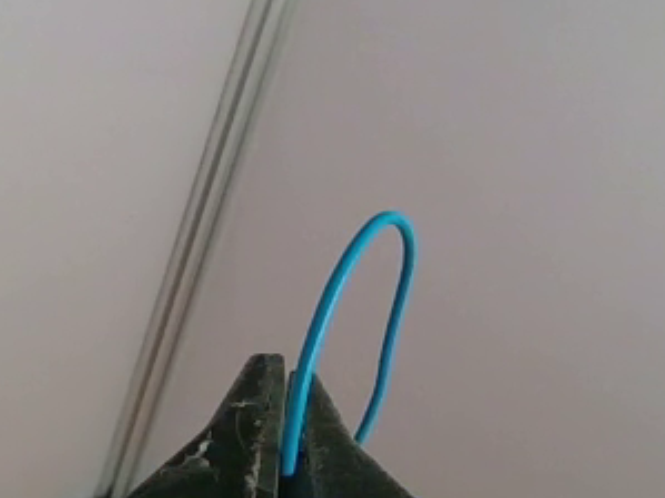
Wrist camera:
[INFO] the spot at column 279, row 72 vs the spot at column 614, row 54 depth delta: 14 cm
[INFO] depth order the spot at column 590, row 145 vs the spot at column 236, row 152 - farther: the spot at column 236, row 152
[INFO] foreground pick, the spot at column 621, row 456 vs the spot at column 334, row 487: the spot at column 334, row 487
[INFO] the spot at column 52, row 194 z-depth: 76 cm
